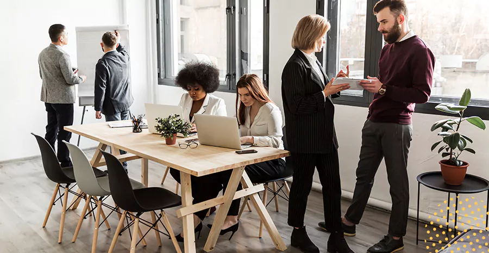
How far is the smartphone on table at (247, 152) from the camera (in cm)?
288.1
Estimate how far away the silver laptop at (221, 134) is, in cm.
299.0
